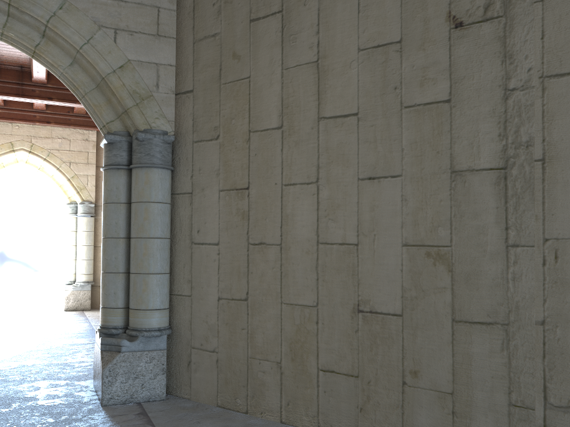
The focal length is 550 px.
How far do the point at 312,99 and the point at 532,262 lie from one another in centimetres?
144

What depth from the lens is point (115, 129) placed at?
3.69 meters

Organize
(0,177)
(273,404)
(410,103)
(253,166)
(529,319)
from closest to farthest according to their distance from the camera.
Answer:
1. (529,319)
2. (410,103)
3. (273,404)
4. (253,166)
5. (0,177)

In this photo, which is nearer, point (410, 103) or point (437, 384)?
point (437, 384)

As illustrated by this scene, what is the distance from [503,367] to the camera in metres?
2.38

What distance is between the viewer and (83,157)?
8956 millimetres

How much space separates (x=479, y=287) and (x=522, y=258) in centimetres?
23

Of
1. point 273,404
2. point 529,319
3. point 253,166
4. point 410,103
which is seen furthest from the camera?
point 253,166

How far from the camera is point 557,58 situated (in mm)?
2342

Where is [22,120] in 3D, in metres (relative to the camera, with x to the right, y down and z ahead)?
(-4.04, -1.43, 8.50)

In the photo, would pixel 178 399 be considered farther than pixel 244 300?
Yes

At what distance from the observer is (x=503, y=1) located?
250 cm

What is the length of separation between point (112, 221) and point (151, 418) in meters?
1.29

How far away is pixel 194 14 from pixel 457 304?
2.55m

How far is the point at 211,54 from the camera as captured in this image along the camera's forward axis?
361 cm

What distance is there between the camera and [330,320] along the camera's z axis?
9.62 ft

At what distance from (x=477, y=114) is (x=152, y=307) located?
7.39 ft

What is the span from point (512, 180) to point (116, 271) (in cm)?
247

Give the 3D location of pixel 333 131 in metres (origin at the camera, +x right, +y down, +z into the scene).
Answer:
(0.26, -0.44, 3.00)

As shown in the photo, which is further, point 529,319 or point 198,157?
point 198,157

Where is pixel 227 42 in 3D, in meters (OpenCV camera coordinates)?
(-0.36, -1.08, 3.53)

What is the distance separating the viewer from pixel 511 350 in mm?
2366

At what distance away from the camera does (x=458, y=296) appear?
2.52 metres
